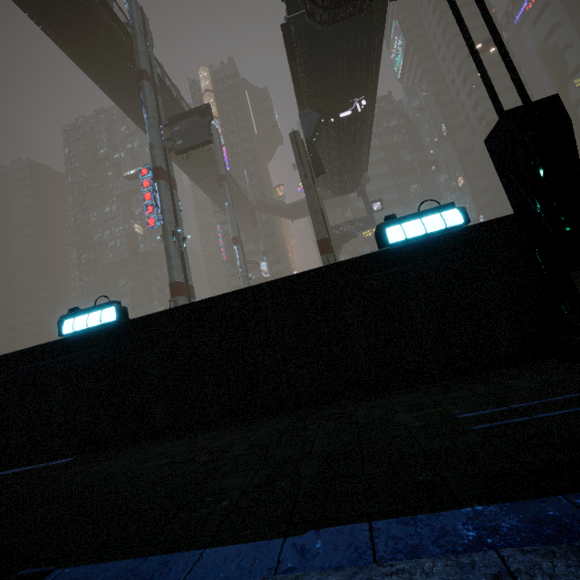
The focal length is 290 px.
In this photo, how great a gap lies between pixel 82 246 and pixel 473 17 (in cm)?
10078

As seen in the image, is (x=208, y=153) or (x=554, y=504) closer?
(x=554, y=504)

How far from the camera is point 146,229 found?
222ft

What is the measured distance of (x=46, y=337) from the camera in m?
74.4

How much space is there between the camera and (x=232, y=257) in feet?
206

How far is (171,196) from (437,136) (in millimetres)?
58935

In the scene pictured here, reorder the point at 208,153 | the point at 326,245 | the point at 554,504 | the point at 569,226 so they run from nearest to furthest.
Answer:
1. the point at 554,504
2. the point at 569,226
3. the point at 326,245
4. the point at 208,153

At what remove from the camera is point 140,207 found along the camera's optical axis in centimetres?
6919

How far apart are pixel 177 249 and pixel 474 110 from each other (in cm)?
6518

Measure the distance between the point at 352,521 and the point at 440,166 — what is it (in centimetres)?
6977

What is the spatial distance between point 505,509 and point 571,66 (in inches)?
3997

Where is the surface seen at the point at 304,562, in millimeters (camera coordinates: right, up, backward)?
(63, -1142, -1216)

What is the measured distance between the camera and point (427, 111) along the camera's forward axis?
60312mm

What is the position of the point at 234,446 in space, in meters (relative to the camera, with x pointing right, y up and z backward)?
(-0.61, -1.70, -3.16)

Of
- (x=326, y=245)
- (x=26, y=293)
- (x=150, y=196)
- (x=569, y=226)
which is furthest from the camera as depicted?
(x=26, y=293)

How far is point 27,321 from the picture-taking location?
73812 mm

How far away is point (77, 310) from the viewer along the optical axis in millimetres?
5375

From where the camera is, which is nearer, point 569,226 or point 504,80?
point 569,226

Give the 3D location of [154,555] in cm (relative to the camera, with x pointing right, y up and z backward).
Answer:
(-71, -138, -151)

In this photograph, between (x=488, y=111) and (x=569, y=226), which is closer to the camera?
(x=569, y=226)

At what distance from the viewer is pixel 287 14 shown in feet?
51.0

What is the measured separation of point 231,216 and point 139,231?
138 ft

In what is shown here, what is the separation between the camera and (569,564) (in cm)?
91
